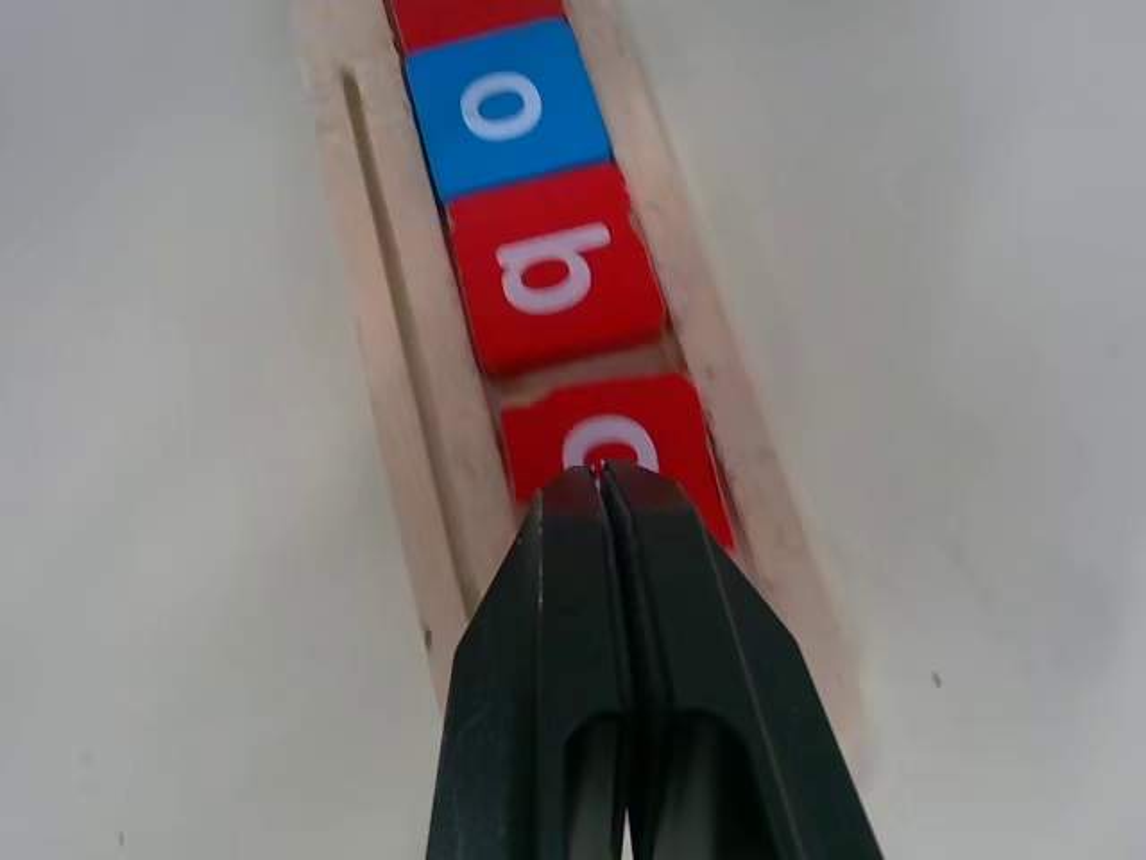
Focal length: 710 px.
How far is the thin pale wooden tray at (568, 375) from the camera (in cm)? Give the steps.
Physical span ≈ 6.1 cm
Edges: (377, 418), (735, 339)
Span in pixels = √((735 − 377)² + (418 − 339)²) = 367 px
Depth = focal length × physical span / span in pixels = 710 × 6.1 / 367 = 11.8 cm
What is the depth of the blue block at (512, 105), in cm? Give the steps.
Physical span ≈ 3.0 cm
Edges: (421, 130), (589, 85)
Span in pixels = √((589 − 421)² + (130 − 85)²) = 174 px
Depth = focal length × physical span / span in pixels = 710 × 3.0 / 174 = 12.2 cm
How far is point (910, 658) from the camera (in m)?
0.121
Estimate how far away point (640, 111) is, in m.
0.126
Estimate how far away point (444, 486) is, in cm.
11.3
